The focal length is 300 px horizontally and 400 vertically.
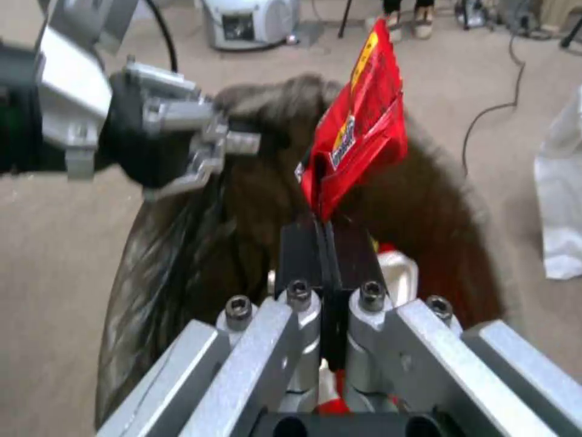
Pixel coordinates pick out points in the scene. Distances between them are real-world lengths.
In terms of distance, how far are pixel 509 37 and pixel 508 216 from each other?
1.20 m

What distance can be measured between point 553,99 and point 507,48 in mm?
450

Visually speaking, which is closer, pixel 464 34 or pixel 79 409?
pixel 79 409

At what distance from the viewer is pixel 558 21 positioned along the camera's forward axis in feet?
5.03

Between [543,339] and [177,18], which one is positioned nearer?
[543,339]

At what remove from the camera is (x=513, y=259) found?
711 mm

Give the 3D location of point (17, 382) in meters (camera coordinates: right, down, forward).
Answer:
(-0.583, 0.258, 0.615)

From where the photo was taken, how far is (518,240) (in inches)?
29.33

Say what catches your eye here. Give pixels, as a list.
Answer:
- red snack wrapper (354, 154)

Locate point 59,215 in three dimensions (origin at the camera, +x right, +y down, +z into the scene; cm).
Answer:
(-74.3, -1.0, 92.4)

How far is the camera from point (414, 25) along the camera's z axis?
5.432 feet

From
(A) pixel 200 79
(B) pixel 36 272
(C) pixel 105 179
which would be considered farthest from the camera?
(A) pixel 200 79

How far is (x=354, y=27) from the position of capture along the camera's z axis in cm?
182.7

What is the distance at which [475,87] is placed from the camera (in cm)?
125.5

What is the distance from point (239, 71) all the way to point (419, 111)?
0.90 metres

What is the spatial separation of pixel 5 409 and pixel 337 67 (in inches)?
58.08

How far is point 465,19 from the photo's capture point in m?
1.69

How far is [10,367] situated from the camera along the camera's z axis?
25.12 inches
